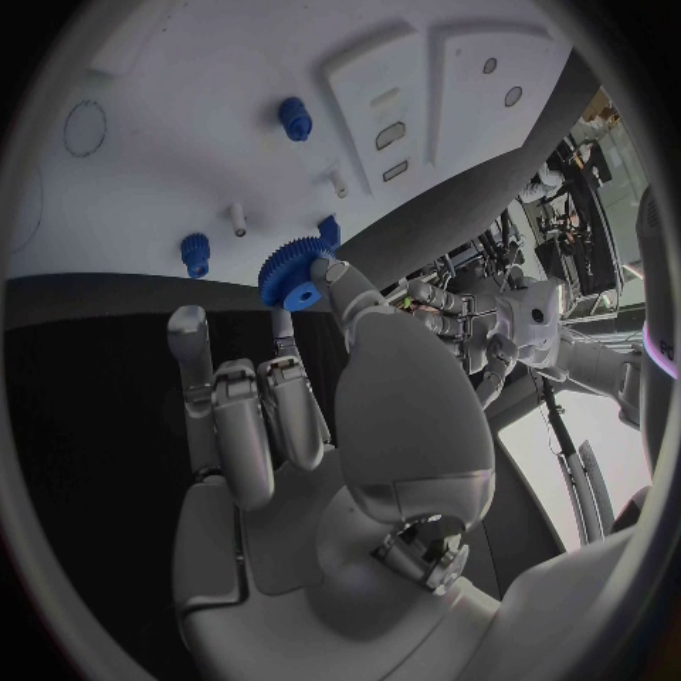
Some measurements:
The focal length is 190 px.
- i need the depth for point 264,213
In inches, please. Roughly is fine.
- 5 inches
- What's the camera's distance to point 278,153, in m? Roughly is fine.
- 0.09 metres
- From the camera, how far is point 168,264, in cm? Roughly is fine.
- 12 centimetres
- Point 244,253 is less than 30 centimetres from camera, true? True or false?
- true
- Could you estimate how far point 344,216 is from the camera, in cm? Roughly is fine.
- 19 centimetres
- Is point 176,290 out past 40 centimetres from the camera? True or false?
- false
